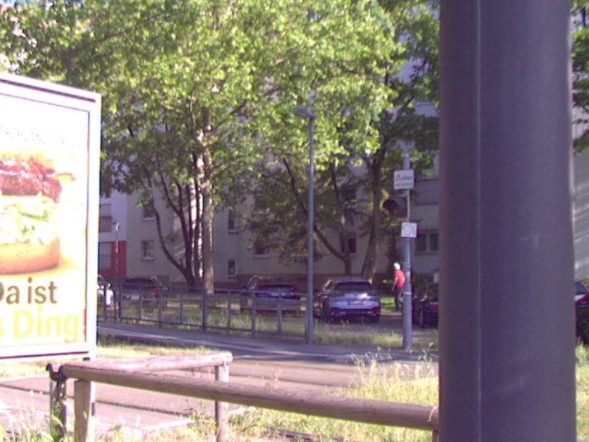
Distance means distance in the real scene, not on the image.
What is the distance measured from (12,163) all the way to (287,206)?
35.9 meters

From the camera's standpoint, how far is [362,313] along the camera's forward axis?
26090 mm

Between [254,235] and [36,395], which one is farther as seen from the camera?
[254,235]

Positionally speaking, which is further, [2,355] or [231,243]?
[231,243]

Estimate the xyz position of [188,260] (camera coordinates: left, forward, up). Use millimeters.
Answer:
(5733, 43831, -2082)

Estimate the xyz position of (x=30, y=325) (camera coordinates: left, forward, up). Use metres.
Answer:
(1.87, 5.64, -0.72)

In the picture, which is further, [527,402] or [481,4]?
[527,402]

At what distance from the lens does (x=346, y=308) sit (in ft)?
85.7

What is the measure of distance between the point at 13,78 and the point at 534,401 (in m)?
6.09

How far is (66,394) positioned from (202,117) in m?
22.2

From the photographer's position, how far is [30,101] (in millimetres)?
5748

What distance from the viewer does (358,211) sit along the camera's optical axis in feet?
162

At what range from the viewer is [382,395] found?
9.20 meters

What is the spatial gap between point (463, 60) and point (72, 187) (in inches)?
175

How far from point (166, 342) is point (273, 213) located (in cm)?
2659

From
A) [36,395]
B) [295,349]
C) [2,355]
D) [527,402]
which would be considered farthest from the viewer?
[295,349]

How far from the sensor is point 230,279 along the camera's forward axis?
174ft

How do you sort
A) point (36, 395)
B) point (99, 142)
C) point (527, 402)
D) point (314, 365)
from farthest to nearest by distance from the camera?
point (314, 365)
point (36, 395)
point (527, 402)
point (99, 142)

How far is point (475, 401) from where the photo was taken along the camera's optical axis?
8.57m

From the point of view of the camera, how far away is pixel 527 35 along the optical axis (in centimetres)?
205

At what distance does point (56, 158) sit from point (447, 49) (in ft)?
14.2

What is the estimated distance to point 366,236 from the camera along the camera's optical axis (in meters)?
44.4

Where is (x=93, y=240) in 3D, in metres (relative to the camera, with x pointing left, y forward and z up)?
(1.53, 6.11, -0.14)
